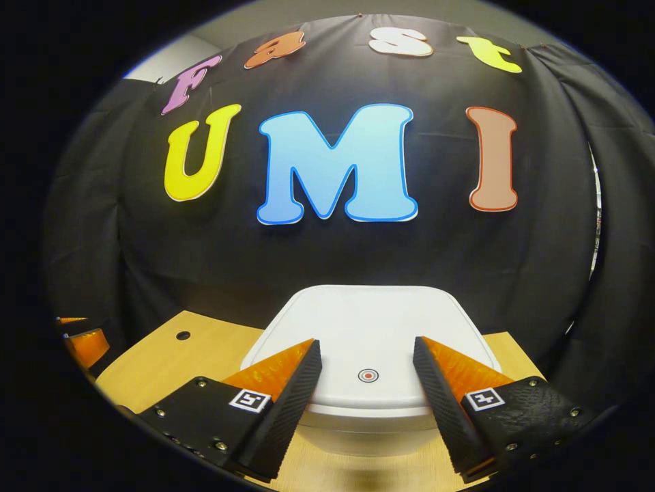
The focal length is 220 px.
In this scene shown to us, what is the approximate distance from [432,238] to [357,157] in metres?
0.245

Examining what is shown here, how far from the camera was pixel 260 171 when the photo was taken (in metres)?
0.458

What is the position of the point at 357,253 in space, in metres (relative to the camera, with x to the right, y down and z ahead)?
(0.064, 0.019, 0.456)

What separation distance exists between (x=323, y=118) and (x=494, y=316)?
710 millimetres

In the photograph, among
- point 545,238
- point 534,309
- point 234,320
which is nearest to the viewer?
point 545,238

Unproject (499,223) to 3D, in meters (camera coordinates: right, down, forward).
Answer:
(0.385, -0.064, 0.380)

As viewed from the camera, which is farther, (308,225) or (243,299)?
(243,299)

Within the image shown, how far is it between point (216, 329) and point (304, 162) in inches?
24.20

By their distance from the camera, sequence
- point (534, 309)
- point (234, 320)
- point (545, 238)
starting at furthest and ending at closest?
point (234, 320) > point (534, 309) > point (545, 238)

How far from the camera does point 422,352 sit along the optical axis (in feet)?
0.390

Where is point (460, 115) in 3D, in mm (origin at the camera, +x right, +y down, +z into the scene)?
(273, -337, 334)

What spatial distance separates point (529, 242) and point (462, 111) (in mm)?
404

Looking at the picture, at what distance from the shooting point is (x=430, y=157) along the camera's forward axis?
1.226ft

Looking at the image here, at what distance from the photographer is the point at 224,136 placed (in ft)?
1.475

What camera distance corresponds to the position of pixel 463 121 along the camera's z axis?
33.5 cm

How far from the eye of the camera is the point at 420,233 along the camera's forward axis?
41.8 cm

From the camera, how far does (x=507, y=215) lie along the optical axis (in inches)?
14.55

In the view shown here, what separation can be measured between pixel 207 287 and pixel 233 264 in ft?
0.537

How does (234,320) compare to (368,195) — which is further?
(234,320)

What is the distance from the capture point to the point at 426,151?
37.3 centimetres

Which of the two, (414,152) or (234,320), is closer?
(414,152)

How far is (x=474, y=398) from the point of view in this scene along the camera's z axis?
0.169ft

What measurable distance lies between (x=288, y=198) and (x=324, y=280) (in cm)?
21.9
